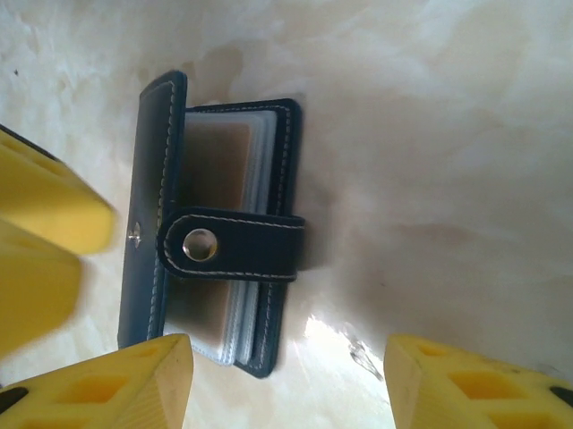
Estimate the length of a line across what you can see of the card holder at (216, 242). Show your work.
True size ≈ 10.3 cm
Edge pixels: (204, 353), (226, 104)
Apparent size = sqrt((226 - 204)^2 + (353 - 104)^2) = 250 px
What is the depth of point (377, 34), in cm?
11.1
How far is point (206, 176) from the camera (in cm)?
14.5
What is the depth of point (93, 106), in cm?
21.4
